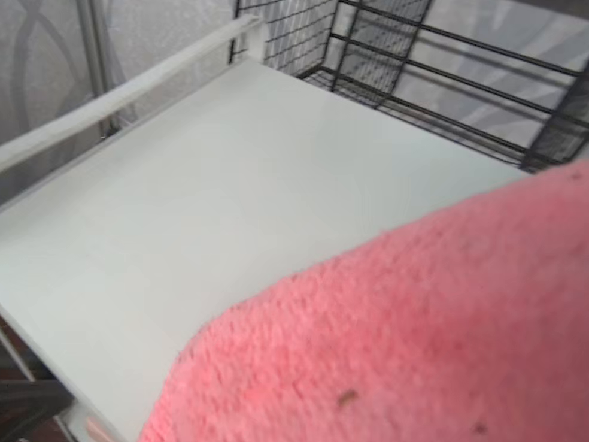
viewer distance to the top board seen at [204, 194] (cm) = 17.2
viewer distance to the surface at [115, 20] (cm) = 62.9
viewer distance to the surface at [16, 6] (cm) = 53.5
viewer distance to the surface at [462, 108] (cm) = 46.2
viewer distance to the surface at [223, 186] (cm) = 17.7
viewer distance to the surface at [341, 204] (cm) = 18.1
